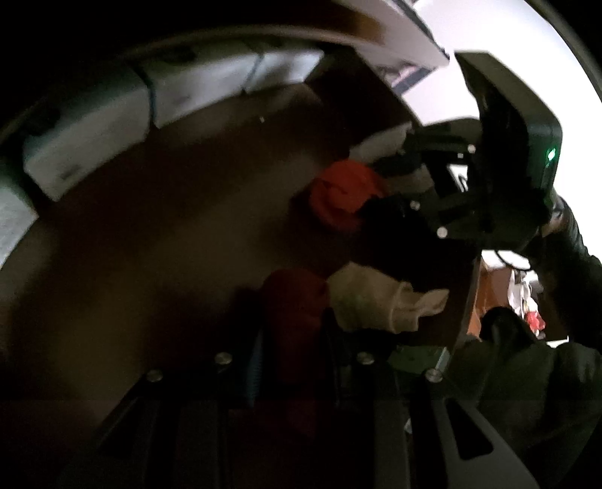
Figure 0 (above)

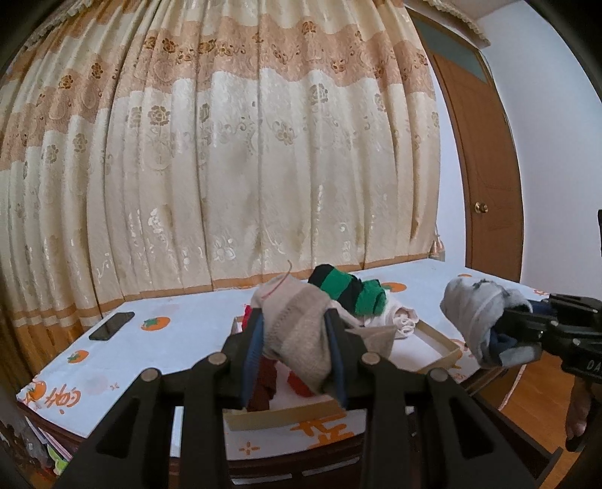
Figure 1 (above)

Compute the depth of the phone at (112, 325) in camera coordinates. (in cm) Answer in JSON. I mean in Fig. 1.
{"value_cm": 44}
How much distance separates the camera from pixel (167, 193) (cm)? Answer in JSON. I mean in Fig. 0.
{"value_cm": 12}
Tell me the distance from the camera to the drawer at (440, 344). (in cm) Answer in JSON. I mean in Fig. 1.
{"value_cm": 28}
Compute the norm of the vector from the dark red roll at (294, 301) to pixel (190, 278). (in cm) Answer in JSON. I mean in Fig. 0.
{"value_cm": 6}
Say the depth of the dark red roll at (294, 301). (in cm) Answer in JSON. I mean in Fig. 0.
{"value_cm": 10}
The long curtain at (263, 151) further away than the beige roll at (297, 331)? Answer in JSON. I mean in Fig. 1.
{"value": true}
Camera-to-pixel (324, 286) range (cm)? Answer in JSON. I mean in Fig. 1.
{"value_cm": 39}
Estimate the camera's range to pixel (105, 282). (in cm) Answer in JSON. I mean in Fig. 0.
{"value_cm": 9}
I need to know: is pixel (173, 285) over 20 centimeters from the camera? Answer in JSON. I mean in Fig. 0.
{"value": false}
